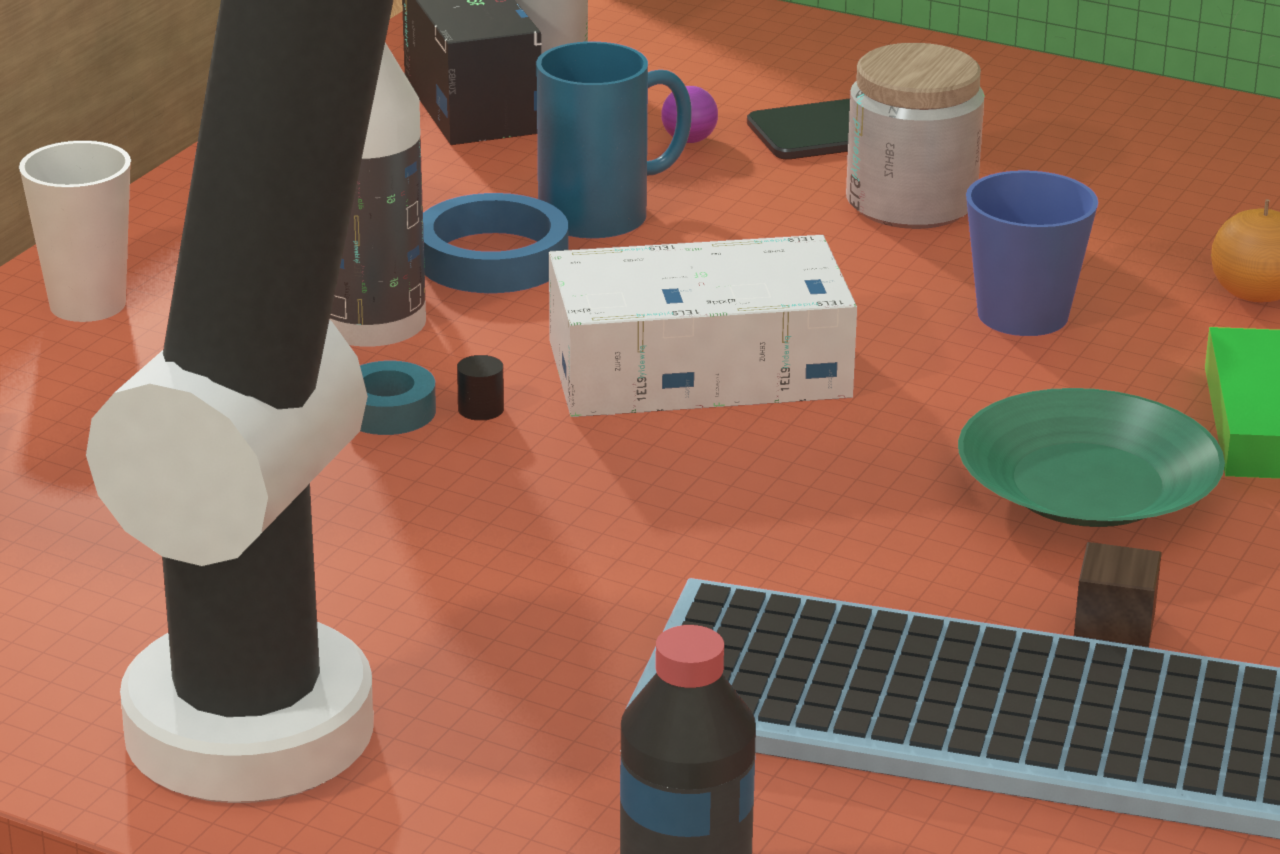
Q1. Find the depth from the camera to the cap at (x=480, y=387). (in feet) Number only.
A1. 5.9

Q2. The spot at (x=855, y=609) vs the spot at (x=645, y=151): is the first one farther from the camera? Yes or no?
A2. no

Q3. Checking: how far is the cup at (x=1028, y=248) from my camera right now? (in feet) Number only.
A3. 6.1

